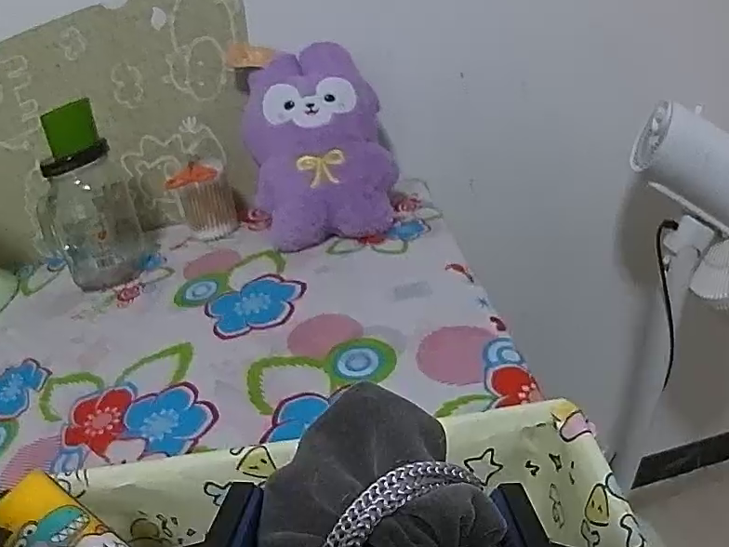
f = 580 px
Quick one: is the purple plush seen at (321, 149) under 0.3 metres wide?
yes
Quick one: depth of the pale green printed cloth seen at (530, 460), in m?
0.187 metres
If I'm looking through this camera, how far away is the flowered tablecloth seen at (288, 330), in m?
0.418 metres
